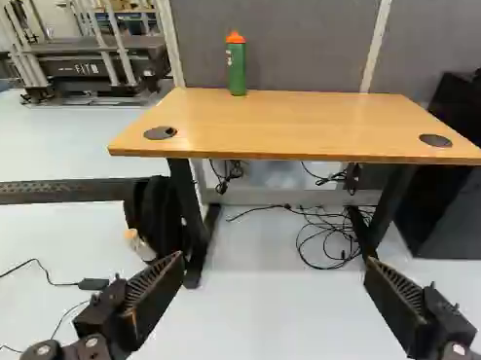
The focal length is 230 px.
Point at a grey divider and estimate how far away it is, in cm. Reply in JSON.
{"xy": [305, 19], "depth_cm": 92.4}
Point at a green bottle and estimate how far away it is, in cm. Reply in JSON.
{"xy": [236, 41], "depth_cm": 86.2}
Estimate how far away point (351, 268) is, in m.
1.168
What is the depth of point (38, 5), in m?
4.925
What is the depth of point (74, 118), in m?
2.571
